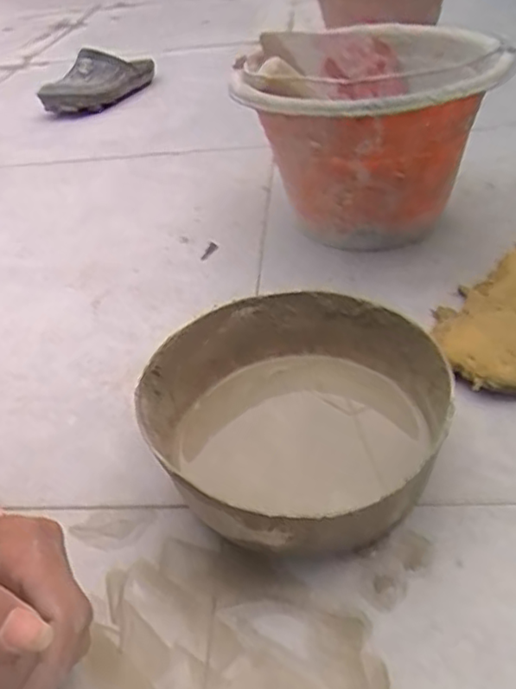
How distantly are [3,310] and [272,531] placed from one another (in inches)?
15.45

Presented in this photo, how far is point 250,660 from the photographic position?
1.087ft

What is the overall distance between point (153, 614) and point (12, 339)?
1.002 ft

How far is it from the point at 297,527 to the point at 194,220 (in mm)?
450

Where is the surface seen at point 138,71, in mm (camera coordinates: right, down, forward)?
(-197, -449, 1046)

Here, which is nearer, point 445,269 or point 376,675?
point 376,675

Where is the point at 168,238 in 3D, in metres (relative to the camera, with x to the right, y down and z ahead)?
(-0.094, -0.112, 0.678)

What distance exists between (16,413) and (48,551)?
21.6 cm

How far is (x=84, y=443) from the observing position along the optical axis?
0.460 m

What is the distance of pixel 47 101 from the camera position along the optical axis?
102.4 cm

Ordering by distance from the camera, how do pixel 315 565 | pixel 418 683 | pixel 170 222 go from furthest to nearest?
pixel 170 222, pixel 315 565, pixel 418 683

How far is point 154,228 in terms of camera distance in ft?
2.280

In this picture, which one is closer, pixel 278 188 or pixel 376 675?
pixel 376 675

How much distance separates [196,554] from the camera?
381 millimetres

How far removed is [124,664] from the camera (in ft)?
1.100

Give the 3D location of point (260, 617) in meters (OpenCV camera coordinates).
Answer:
(0.001, 0.144, 0.347)

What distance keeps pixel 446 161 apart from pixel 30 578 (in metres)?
0.464

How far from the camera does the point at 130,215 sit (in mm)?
719

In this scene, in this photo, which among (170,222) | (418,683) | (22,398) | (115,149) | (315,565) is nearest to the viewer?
(418,683)

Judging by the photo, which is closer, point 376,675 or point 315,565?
point 376,675

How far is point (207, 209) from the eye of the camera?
0.727 m

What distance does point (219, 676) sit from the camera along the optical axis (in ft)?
1.072

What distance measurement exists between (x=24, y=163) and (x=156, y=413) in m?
0.641
